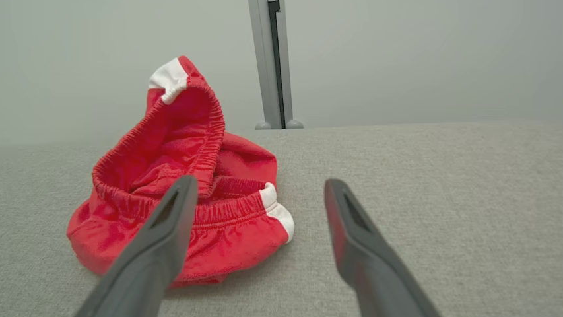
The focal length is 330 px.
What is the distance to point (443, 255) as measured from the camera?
21.8 cm

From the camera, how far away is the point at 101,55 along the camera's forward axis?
676 millimetres

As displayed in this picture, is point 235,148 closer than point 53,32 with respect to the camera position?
Yes

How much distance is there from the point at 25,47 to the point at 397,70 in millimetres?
802

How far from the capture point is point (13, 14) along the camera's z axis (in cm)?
64.8

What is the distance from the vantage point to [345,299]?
19.5cm

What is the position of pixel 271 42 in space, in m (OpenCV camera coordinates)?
(-0.020, -0.228, 0.639)

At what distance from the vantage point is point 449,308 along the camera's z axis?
0.186 meters

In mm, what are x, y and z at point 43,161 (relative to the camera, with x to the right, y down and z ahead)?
(-314, 3, 403)

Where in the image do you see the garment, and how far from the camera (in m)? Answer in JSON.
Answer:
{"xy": [239, 162], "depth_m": 0.276}

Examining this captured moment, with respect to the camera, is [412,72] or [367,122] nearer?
[412,72]

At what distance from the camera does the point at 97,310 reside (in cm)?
5.8

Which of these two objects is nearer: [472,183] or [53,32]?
[472,183]

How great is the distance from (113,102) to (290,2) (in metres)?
0.459

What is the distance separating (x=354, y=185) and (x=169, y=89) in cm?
17.5

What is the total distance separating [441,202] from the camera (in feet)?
0.865

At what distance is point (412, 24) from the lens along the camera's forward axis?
58.6cm

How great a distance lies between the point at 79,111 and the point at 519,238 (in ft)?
2.829
